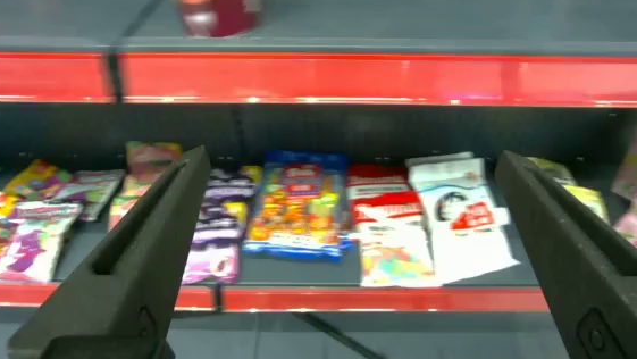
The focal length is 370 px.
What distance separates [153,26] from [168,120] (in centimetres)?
44.5

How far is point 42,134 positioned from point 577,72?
3.044ft

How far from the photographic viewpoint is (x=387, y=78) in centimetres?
30.1

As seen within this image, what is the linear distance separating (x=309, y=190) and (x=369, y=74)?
41.3 centimetres

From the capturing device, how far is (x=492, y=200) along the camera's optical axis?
667 millimetres

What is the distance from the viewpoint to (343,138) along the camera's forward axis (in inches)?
29.68

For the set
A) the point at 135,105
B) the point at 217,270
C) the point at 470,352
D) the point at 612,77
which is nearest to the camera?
the point at 612,77

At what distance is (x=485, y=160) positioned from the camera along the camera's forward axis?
0.79m

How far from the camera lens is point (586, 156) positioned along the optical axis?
2.539 ft

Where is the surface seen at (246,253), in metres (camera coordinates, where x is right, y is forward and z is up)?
(-0.120, 0.635, -0.126)

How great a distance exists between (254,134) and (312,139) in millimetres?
116

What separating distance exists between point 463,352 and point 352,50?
0.89 meters

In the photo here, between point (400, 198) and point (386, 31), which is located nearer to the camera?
point (386, 31)

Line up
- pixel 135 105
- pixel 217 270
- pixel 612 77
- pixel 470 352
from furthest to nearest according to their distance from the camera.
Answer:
pixel 470 352 > pixel 135 105 > pixel 217 270 > pixel 612 77

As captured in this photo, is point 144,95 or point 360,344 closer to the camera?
point 144,95

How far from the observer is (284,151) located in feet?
2.48

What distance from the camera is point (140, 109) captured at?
29.34 inches

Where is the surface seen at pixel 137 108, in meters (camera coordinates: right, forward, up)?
(-0.355, 0.744, 0.140)

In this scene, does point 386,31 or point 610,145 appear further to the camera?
point 610,145

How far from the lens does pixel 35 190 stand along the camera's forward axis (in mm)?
742

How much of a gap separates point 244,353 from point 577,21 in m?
0.92

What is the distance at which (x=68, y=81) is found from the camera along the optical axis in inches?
12.49

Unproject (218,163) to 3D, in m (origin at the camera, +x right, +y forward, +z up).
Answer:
(-0.208, 0.788, 0.034)
